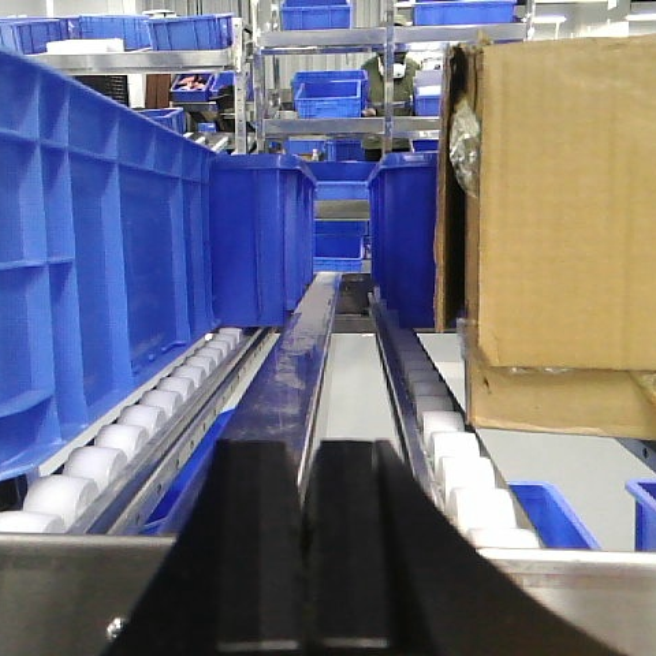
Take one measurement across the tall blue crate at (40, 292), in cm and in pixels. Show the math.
Physical size ~ 15.9 cm
Edge pixels: (40, 64), (40, 463)
Size in the image = 463 - 64 = 399 px
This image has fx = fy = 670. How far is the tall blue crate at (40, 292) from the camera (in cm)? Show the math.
Distance = focal length * physical size / size in the image = 670 * 15.9 / 399 = 26.7 cm
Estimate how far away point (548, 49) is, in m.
0.32
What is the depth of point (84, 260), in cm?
32.1
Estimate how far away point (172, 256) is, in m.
0.50
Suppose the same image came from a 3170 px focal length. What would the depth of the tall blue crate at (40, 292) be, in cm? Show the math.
Distance = focal length * physical size / size in the image = 3170 * 15.9 / 399 = 126.3 cm
